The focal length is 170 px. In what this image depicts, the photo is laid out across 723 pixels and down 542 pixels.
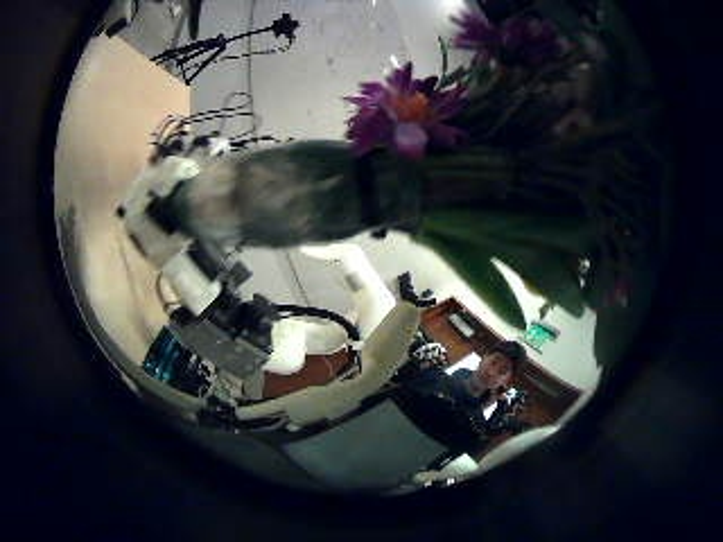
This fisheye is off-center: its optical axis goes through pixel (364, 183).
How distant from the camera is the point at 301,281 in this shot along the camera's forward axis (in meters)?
1.118

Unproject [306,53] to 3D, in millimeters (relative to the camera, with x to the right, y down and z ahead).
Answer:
(-404, -907, 971)

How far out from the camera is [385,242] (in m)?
1.235

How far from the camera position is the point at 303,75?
0.980m

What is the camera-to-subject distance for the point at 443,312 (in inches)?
48.16

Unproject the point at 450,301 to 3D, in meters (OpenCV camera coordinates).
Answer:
(0.788, 1.079, 1.250)

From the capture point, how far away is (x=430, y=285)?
132.5 centimetres

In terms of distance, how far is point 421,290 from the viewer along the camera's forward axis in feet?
4.291

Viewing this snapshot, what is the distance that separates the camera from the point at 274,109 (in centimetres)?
95.5

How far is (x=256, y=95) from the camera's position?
0.926 metres

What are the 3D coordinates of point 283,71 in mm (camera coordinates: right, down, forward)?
(-541, -753, 951)

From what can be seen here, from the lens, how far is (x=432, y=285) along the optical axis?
132.8 centimetres
